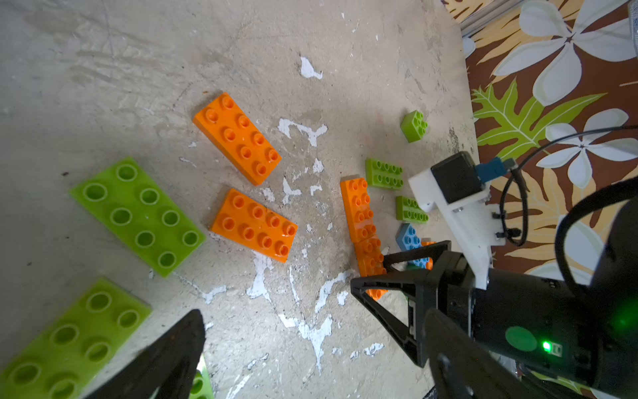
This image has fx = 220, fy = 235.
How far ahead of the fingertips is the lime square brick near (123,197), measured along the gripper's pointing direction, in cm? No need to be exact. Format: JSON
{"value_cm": 5}
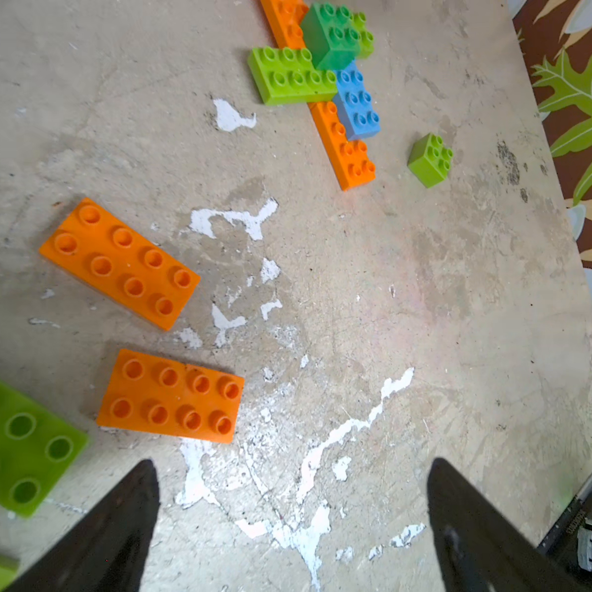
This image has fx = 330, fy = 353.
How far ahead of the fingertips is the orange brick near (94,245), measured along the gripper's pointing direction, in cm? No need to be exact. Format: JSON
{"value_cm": 8}
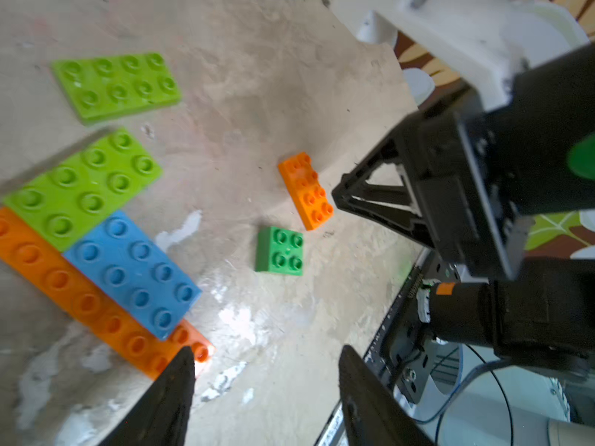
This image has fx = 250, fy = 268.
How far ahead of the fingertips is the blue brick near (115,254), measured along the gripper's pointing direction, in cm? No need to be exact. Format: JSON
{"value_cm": 5}
